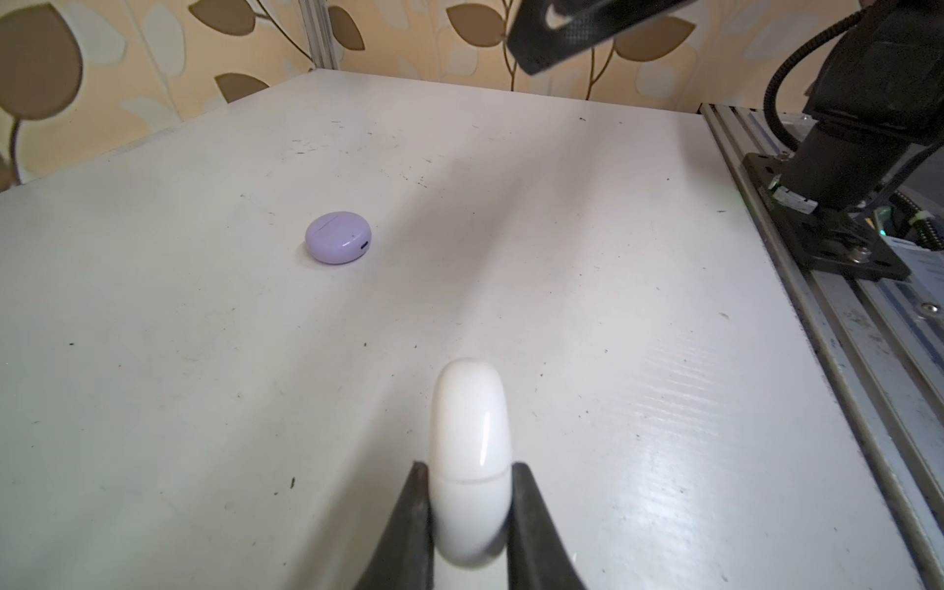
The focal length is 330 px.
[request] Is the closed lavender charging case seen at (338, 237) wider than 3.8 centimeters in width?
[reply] yes
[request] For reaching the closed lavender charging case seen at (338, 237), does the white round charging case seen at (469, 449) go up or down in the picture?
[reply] up
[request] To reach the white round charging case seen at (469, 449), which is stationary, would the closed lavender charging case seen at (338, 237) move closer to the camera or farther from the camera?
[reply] closer
